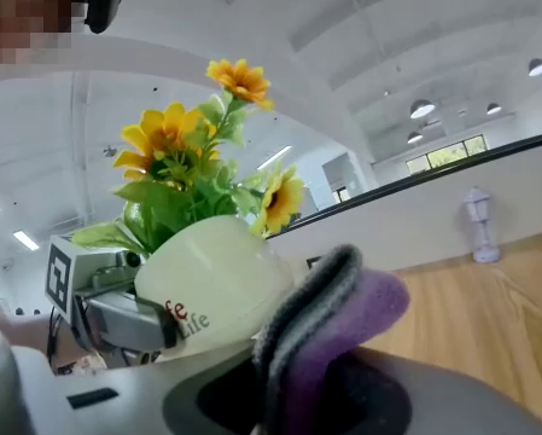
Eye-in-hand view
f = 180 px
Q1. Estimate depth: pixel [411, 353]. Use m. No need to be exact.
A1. 0.19

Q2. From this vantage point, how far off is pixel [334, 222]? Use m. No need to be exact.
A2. 0.60

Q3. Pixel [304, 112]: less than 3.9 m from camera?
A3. yes

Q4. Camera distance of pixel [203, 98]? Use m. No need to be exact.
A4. 2.79

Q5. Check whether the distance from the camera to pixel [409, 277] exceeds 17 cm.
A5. yes

